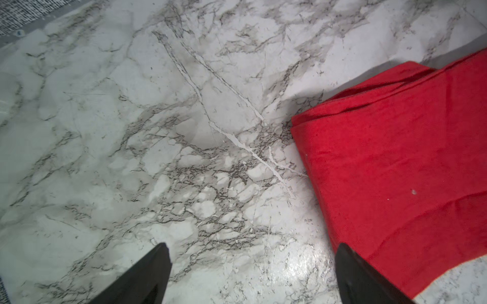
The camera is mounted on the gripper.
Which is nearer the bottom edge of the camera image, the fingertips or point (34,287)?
point (34,287)

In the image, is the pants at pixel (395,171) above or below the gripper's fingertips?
above

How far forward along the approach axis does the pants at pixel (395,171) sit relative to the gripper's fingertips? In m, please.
about 0.127 meters

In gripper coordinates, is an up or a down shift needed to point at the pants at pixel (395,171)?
down

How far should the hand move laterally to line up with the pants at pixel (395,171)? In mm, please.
192 millimeters to the right

